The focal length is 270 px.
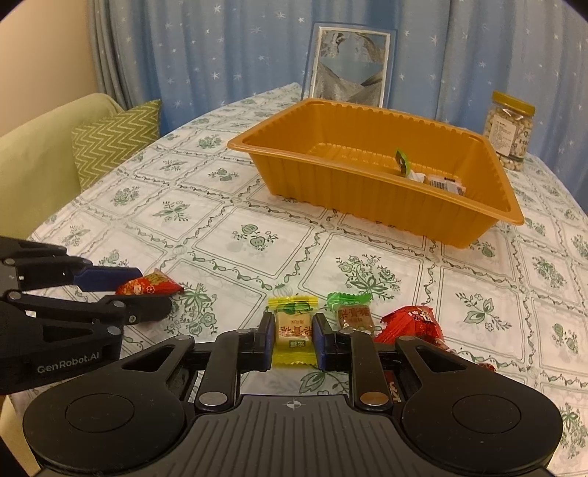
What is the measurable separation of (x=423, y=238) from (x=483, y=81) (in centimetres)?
68.5

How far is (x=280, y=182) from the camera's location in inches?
10.48

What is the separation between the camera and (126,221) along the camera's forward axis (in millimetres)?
259

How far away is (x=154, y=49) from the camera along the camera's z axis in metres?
0.798

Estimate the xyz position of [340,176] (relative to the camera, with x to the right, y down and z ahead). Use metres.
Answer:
(0.040, -0.064, 0.223)

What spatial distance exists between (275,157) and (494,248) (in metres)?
0.237

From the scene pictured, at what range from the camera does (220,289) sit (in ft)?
0.642

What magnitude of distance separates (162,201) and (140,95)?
1100mm

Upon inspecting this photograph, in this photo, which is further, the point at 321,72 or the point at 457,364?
the point at 321,72

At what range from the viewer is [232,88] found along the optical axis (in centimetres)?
83.6

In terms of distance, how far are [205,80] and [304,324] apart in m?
1.027

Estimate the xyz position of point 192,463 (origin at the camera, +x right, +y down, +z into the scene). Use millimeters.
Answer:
(-18, 38, 36)

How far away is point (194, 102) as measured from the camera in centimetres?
97.0

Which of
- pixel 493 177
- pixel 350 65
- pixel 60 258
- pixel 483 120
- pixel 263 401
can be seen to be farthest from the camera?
pixel 483 120

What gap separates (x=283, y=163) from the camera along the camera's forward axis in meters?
0.238

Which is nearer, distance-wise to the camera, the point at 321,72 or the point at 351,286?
the point at 351,286

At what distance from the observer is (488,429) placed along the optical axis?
0.125ft
